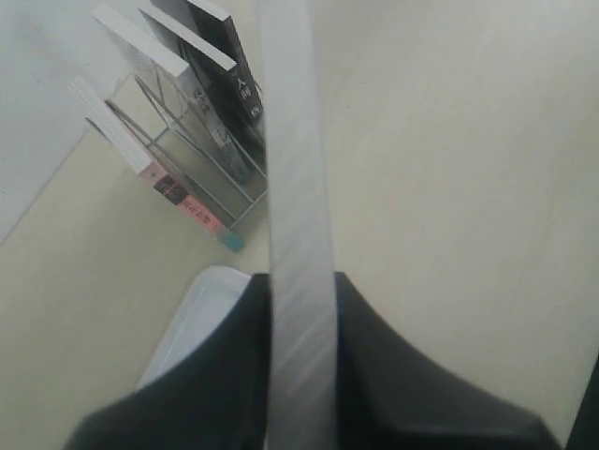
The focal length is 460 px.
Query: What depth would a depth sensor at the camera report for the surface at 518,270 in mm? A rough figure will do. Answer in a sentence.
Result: The distance from the camera to the surface at 518,270 is 477 mm.
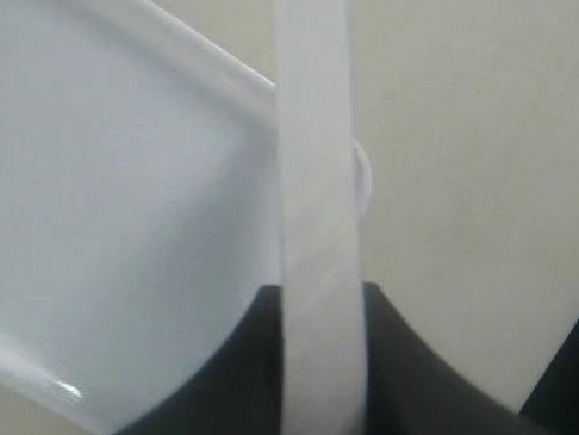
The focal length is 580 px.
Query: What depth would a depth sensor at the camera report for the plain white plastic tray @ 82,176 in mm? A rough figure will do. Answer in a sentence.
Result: The distance from the camera to the plain white plastic tray @ 82,176 is 309 mm.
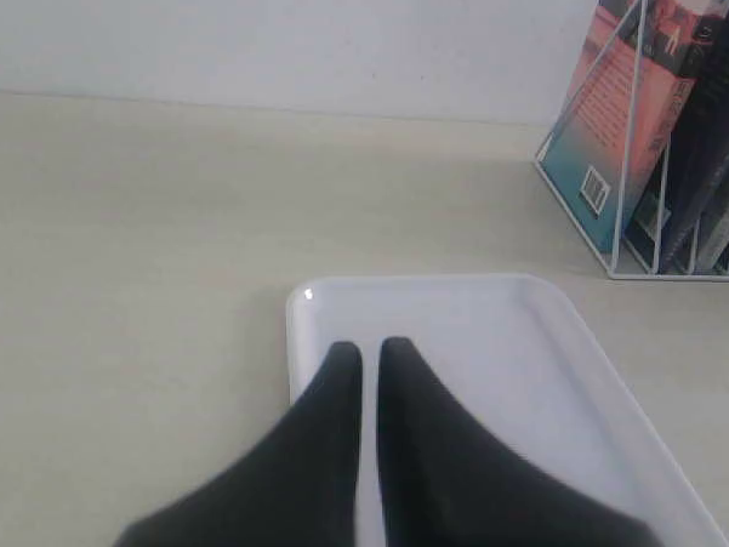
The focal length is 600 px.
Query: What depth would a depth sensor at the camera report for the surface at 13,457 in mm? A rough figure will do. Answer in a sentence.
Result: The distance from the camera to the surface at 13,457 is 295 mm.
